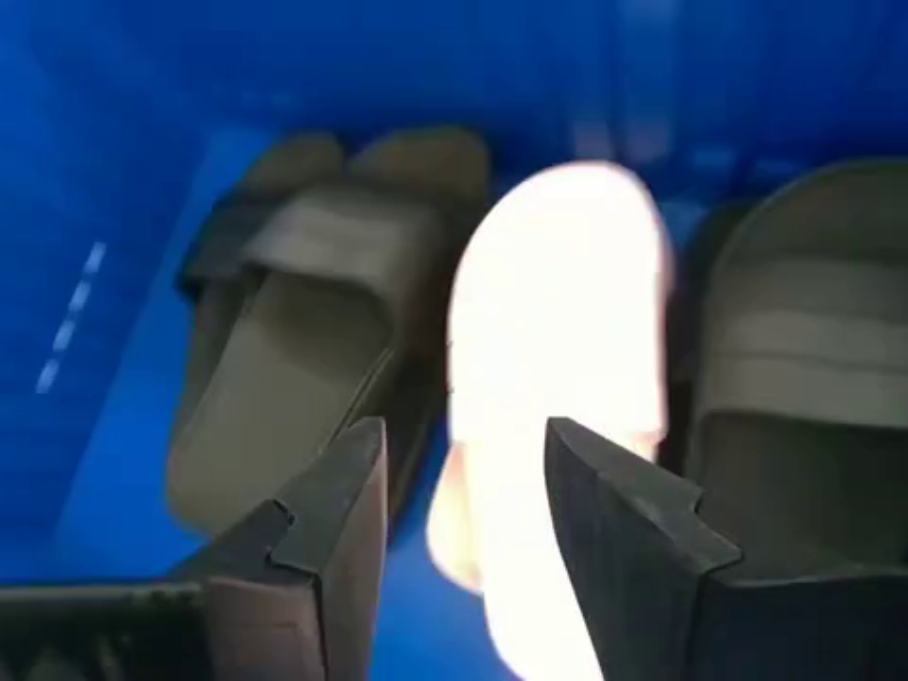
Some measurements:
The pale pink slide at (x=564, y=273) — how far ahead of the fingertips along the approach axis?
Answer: 0.176 meters
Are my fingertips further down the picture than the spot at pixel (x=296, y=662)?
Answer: no
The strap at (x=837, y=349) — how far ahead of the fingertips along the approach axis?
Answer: 0.115 meters
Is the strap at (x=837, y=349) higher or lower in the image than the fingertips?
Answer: higher
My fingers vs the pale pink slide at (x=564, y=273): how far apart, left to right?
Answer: right 0.055 meters
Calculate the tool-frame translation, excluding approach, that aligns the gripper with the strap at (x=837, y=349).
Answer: right 0.144 meters and down 0.028 meters
